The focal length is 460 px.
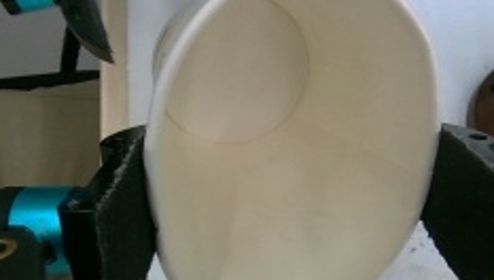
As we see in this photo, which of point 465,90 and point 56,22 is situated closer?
point 465,90

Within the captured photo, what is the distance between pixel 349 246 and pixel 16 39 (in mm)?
1140

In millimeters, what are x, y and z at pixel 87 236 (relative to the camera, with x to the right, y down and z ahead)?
(-24, 14, 68)

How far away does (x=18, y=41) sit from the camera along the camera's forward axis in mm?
1074

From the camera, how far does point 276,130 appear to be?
13.8 cm

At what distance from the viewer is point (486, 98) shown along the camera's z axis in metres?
0.269

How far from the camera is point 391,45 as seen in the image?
95 mm

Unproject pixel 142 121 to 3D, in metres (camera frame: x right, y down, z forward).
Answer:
(-0.059, -0.010, 0.266)

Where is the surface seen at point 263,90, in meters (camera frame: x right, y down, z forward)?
(0.005, -0.014, 0.132)

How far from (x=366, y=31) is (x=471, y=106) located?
20.3 cm

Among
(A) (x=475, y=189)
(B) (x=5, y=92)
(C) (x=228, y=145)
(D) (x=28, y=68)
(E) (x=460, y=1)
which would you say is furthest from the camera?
(D) (x=28, y=68)

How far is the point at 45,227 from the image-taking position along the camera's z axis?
2.94 inches

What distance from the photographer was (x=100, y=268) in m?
0.069

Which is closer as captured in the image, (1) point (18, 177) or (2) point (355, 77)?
(2) point (355, 77)

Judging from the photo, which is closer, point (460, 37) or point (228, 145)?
point (228, 145)

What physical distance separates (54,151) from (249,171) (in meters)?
0.277

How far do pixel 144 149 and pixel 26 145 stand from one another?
314 millimetres

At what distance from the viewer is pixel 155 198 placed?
87 mm

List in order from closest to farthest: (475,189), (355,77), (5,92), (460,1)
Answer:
(475,189) < (355,77) < (460,1) < (5,92)

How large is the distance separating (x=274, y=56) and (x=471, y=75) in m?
0.211

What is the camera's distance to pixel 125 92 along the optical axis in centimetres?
27.3

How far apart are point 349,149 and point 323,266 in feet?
0.100

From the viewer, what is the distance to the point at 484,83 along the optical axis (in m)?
0.275
